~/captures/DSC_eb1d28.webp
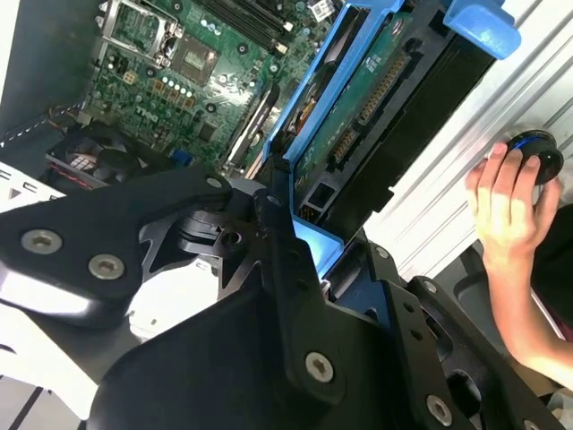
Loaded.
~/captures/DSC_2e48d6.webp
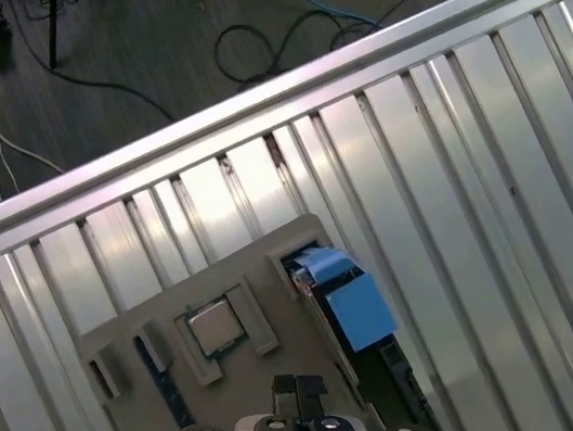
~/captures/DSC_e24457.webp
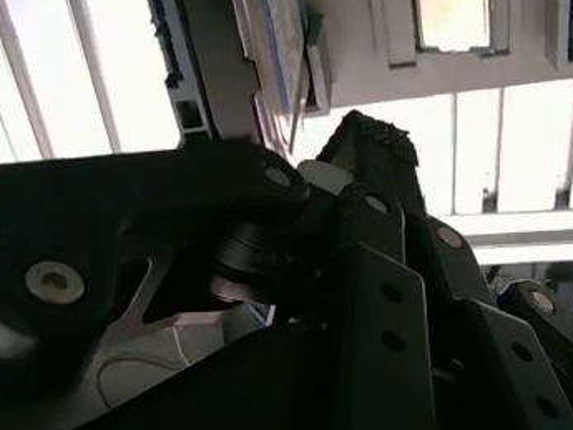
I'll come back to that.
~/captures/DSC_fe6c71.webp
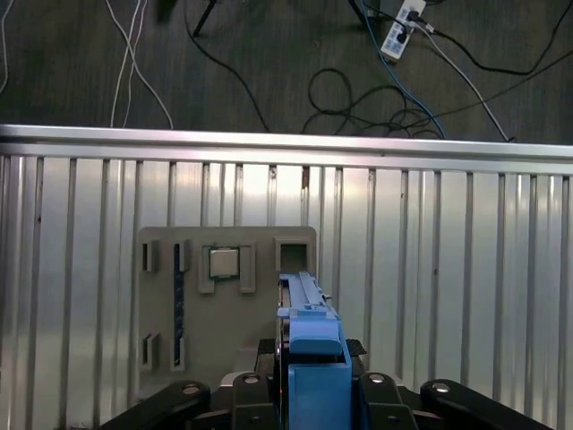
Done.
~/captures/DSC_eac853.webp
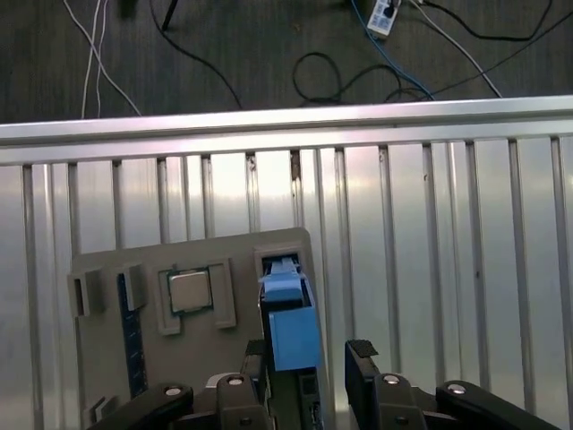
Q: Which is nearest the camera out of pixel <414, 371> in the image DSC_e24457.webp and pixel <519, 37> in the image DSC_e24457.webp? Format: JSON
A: {"value": "pixel <414, 371> in the image DSC_e24457.webp"}
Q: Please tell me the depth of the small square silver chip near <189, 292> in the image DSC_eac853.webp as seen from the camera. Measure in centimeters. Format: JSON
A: {"value_cm": 30}
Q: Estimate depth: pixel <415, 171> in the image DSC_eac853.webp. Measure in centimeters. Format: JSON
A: {"value_cm": 32}
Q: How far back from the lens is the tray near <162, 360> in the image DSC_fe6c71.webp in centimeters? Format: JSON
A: {"value_cm": 41}
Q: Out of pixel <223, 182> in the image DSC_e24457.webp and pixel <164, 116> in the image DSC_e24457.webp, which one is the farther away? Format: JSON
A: {"value": "pixel <164, 116> in the image DSC_e24457.webp"}
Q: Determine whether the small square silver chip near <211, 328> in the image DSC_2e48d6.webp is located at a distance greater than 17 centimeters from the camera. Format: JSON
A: {"value": true}
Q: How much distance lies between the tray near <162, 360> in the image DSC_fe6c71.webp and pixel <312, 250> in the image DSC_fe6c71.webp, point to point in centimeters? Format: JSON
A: {"value_cm": 22}
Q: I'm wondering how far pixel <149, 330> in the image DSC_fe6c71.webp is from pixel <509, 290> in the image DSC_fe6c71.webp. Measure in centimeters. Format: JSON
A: {"value_cm": 43}
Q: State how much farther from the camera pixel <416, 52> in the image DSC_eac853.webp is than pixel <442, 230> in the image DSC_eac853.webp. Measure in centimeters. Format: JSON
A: {"value_cm": 86}
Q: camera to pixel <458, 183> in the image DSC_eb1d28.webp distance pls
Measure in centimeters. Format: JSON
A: {"value_cm": 47}
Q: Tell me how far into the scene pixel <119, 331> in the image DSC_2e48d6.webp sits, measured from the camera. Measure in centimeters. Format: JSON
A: {"value_cm": 32}
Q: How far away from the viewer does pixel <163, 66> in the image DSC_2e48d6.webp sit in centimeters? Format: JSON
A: {"value_cm": 119}
